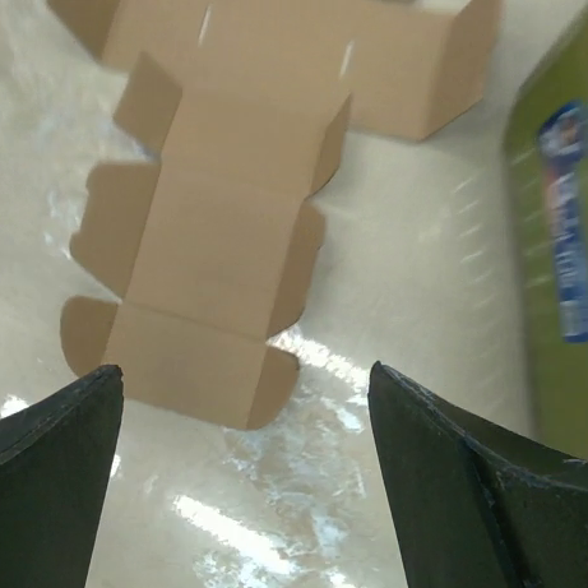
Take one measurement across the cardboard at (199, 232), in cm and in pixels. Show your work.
True size ≈ 22.6 cm
Endpoints: (164, 406), (230, 87)
Apparent size = √((230 − 164)² + (406 − 87)²) = 326 px
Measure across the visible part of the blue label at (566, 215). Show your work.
True size ≈ 12.0 cm
Endpoints: (563, 108), (570, 342)
Apparent size = √((570 − 563)² + (342 − 108)²) = 234 px
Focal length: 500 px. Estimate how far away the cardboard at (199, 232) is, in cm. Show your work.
Distance = focal length × true size ÷ apparent size = 500 × 22.6 ÷ 326 = 34.7 cm
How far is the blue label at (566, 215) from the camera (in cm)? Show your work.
Distance = focal length × true size ÷ apparent size = 500 × 12.0 ÷ 234 = 25.6 cm
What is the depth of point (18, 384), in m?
0.336
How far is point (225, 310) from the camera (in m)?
0.338
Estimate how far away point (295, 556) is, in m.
0.321
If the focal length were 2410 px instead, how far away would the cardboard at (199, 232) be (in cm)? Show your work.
Distance = focal length × true size ÷ apparent size = 2410 × 22.6 ÷ 326 = 167.1 cm
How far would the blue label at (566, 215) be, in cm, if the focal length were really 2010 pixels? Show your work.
Distance = focal length × true size ÷ apparent size = 2010 × 12.0 ÷ 234 = 103.1 cm
